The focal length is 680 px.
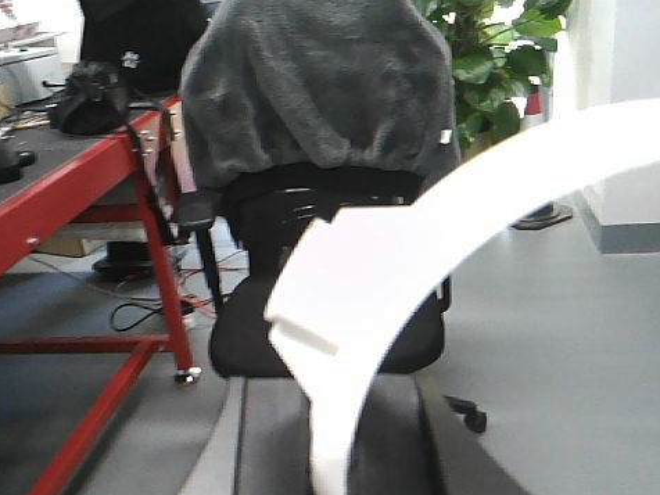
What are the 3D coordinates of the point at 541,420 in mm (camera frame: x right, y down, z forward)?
(508, 417, 1662)

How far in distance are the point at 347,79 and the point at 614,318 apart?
1.078 meters

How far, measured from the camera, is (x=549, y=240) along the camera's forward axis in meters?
2.506

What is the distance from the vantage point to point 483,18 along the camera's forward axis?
246.8 cm

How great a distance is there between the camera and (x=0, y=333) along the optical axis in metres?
2.391

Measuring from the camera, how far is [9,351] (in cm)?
207.9

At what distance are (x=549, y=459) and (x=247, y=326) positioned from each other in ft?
2.416

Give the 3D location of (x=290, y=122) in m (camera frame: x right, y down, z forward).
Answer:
(-0.091, -0.291, 1.591)

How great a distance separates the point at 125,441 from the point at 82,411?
0.759 ft

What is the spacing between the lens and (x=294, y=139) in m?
1.615

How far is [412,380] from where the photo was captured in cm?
10.4

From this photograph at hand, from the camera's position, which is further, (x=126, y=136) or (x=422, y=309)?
(x=126, y=136)

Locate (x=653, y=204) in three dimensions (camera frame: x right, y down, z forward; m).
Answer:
(1.033, -0.138, 2.204)

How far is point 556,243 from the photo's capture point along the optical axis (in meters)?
2.477

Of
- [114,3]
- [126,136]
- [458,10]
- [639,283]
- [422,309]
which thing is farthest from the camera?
[458,10]

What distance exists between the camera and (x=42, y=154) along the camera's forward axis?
1.556 m

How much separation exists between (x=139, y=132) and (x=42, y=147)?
23.2cm

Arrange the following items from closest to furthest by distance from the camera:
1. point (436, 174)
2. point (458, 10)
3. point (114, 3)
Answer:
point (436, 174) < point (114, 3) < point (458, 10)

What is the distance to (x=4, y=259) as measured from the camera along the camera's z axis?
1.217 metres

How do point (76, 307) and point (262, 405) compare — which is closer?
point (262, 405)

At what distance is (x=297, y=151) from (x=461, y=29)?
1.169m

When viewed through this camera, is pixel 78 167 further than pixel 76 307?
No

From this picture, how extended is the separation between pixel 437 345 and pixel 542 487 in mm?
422
